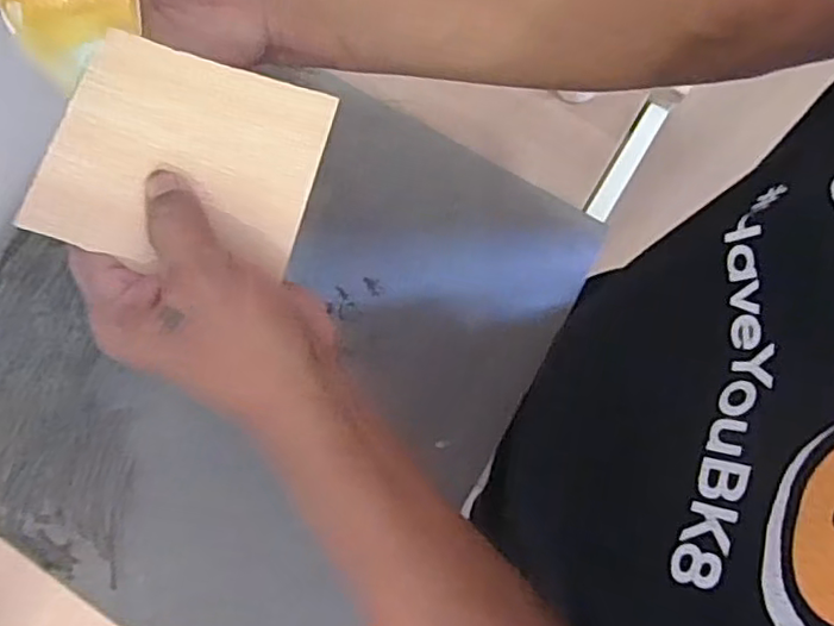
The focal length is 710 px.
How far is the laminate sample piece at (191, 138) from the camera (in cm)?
33.0
